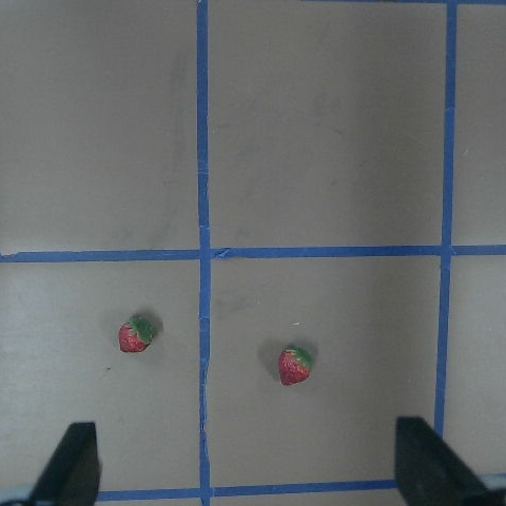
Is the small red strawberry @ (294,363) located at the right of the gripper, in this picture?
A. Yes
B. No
A
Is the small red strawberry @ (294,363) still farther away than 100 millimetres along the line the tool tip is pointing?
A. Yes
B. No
A
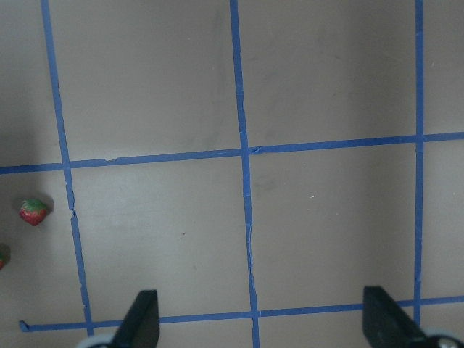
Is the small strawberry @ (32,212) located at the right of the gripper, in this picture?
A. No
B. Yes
A
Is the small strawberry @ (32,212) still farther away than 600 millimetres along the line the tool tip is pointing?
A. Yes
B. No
B
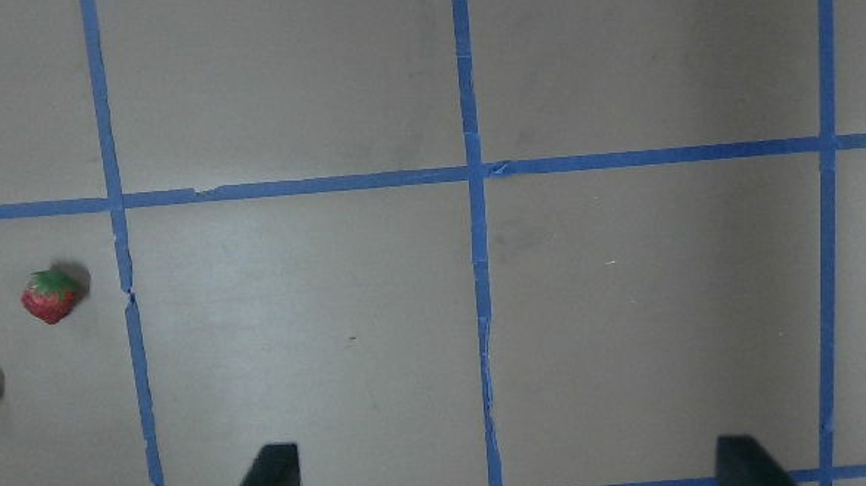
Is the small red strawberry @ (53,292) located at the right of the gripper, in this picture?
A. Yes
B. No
B
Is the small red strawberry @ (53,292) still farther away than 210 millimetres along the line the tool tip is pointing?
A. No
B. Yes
B
